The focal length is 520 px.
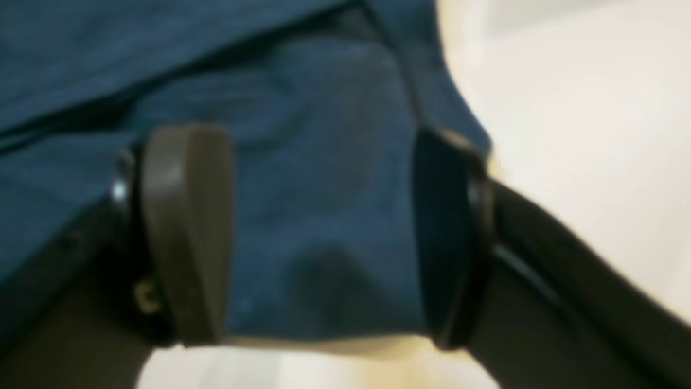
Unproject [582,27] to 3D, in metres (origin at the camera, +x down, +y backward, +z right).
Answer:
(-0.068, -0.218, 0.097)

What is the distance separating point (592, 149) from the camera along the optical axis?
0.212m

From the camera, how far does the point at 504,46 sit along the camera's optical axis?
208mm

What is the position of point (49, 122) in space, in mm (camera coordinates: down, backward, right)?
(-23, -160, -94)

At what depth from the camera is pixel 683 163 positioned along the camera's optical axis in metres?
0.222

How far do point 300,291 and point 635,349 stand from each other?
12.1 centimetres

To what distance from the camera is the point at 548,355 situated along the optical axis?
74mm

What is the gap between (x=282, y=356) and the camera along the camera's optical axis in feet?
0.564

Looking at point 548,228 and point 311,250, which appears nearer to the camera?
point 548,228

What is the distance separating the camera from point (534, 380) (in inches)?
3.10

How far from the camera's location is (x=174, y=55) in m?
0.170

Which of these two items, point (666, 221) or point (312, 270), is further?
point (666, 221)

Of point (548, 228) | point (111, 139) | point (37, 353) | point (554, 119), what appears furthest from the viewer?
point (554, 119)

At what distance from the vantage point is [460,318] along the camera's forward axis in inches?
3.75

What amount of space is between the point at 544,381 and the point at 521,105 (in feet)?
0.491

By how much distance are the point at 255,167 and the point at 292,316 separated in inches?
2.01

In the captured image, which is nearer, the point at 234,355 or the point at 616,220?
the point at 234,355

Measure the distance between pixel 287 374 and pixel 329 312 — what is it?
0.025m

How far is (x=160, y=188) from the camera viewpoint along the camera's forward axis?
0.262ft

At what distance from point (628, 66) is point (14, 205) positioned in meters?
0.236

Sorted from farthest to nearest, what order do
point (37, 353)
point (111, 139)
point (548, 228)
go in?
1. point (111, 139)
2. point (548, 228)
3. point (37, 353)

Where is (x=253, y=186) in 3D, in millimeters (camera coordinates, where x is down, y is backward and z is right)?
(-2, -173, -31)
